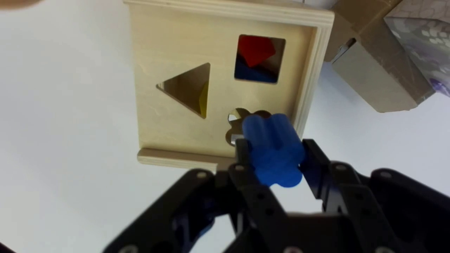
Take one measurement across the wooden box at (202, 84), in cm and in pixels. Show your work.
Physical span ≈ 13.6 cm
Endpoints: (135, 84), (315, 84)
Span in pixels = 315 − 135 = 180 px
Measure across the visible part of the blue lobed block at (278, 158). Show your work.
Physical span ≈ 4.8 cm
Endpoints: (267, 118), (286, 187)
Span in pixels = √((286 − 267)² + (187 − 118)²) = 72 px
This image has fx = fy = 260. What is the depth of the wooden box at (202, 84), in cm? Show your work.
Distance = focal length × physical span / span in pixels = 260 × 13.6 / 180 = 19.6 cm
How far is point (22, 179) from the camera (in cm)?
43.2
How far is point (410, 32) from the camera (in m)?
0.218
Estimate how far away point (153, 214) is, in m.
0.093
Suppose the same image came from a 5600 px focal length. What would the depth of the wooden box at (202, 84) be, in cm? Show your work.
Distance = focal length × physical span / span in pixels = 5600 × 13.6 / 180 = 423.1 cm
